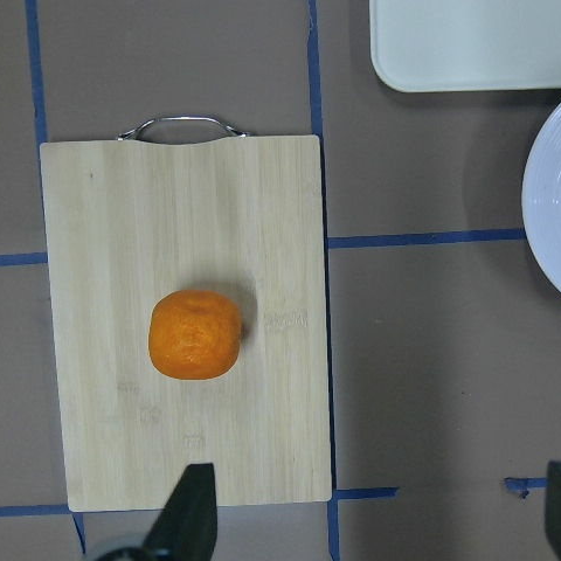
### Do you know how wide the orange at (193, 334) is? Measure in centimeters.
7.4 cm

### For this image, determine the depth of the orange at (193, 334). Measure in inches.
16.8 in

